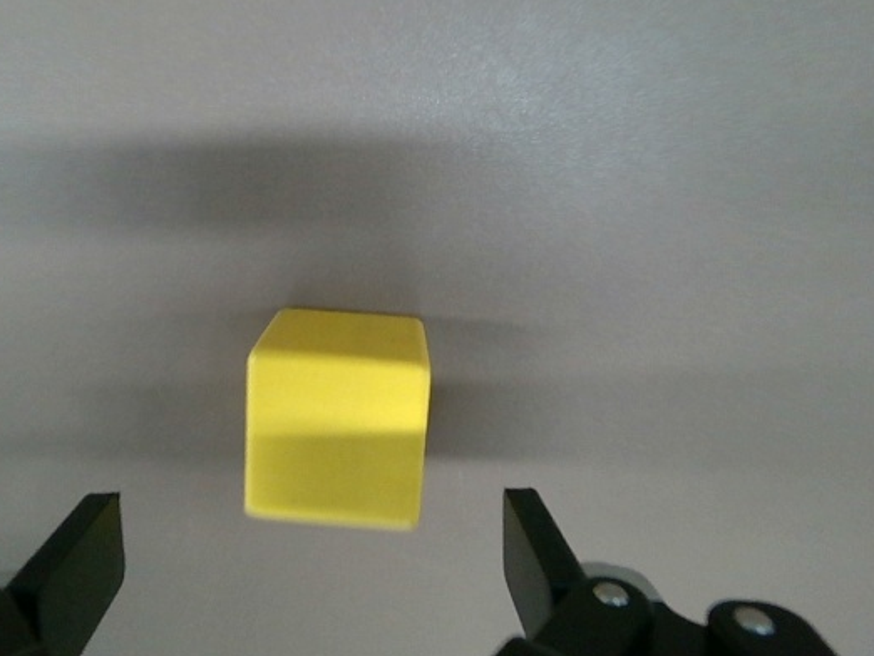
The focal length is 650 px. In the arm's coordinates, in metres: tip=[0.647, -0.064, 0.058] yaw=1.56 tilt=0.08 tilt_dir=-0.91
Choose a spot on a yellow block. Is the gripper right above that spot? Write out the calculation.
Yellow block: pixel (339, 380)
Spot straight below the gripper: (320, 470)
Gap right in the image ≈ 0.006 m
Gap up in the image ≈ 0.026 m
Image right, in the arm's axes = (cos(yaw), sin(yaw)) = (cos(1.56), sin(1.56)) = (0.011, 1.000)
Image up, in the arm's axes = (-sin(yaw), cos(yaw)) = (-1.000, 0.011)
Move = gap right × image right + gap up × image up = 0.006 × (0.011, 1.000) + 0.026 × (-1.000, 0.011) = (-0.026, 0.006) m
Goal = tip + move = (0.647, -0.064) + (-0.026, 0.006) = (0.621, -0.058) m
Length of the move = √((-0.026)² + 0.006²) = 0.027 m
Lined up (within 0.02 m)? 0.027 ≥ 0.02, so no
